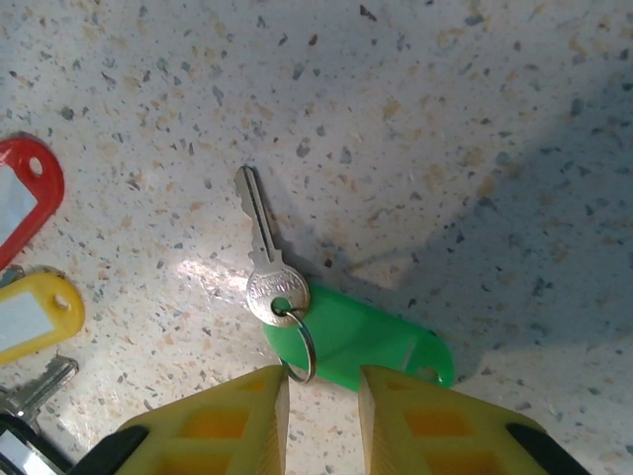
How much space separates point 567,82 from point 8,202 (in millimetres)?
141

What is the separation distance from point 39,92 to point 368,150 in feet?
0.28

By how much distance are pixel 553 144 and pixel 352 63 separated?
0.04 m

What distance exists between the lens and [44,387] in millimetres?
124

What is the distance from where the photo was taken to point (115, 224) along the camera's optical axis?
0.10m

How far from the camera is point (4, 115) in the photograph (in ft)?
0.33

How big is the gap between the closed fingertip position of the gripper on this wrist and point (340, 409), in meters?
0.01

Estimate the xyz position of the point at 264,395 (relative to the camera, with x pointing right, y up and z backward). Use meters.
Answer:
(-0.010, -0.030, -0.075)

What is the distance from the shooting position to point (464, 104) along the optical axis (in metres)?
0.08

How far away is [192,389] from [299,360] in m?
0.04

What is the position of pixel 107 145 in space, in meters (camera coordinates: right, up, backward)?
(-0.054, 0.024, -0.098)

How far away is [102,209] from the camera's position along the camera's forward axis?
103 millimetres

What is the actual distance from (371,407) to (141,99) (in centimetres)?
8.7

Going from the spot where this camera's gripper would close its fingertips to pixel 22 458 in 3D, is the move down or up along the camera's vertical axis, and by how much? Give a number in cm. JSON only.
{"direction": "down", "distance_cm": 4.2}

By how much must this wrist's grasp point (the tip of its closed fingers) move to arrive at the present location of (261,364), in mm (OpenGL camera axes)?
(-17, 1, -12)

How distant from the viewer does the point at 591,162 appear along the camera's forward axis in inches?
3.00

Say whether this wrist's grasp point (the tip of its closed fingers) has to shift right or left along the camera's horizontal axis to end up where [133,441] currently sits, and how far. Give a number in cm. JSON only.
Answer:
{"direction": "left", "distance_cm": 3.0}

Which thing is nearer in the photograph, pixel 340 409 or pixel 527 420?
pixel 527 420

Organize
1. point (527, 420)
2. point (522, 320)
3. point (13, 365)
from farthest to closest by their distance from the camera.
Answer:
point (13, 365), point (522, 320), point (527, 420)

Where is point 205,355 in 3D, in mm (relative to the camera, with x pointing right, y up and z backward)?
(-32, -32, -108)

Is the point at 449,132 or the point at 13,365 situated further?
the point at 13,365

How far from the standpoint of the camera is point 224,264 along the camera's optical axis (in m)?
0.10

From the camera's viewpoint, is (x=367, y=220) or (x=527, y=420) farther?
(x=367, y=220)

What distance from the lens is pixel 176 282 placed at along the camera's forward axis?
104 mm

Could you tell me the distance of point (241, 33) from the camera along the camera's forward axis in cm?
8.4

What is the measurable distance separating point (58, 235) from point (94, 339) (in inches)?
1.29

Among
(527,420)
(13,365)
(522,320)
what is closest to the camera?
(527,420)
